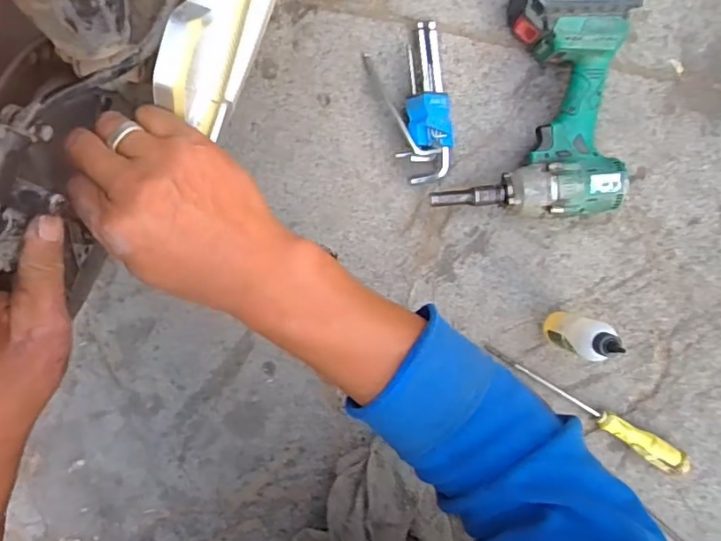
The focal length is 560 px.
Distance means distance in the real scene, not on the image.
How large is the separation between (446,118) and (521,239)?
0.160m

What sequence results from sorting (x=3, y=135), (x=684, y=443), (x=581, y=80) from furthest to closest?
(x=684, y=443), (x=581, y=80), (x=3, y=135)

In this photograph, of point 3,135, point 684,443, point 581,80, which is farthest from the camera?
point 684,443

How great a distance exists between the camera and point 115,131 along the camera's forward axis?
0.306 metres

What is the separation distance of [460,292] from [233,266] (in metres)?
0.359

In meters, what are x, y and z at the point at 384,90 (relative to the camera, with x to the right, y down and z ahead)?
(0.027, -0.198, 0.627)

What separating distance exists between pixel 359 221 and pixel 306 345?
32.9 cm

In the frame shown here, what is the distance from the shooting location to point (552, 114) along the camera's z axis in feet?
2.049

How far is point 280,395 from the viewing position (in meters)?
0.648

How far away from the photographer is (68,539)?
63.1cm

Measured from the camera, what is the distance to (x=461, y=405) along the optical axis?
0.314m

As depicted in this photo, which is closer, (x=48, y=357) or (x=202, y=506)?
(x=48, y=357)

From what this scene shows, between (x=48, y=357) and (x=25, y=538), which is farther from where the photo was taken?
(x=25, y=538)

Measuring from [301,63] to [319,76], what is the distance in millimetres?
23

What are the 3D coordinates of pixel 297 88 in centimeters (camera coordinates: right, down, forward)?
(-7.0, -19.8, 62.1)

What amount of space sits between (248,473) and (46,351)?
0.407 metres

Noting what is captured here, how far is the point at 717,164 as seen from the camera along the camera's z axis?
648 mm

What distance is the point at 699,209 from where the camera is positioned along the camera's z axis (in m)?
0.641

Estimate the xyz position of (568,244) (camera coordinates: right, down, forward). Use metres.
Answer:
(0.238, -0.029, 0.644)

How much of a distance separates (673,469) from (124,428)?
0.627 m

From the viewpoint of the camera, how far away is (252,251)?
322 mm

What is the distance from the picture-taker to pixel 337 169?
0.627 metres

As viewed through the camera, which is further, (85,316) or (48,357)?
(85,316)
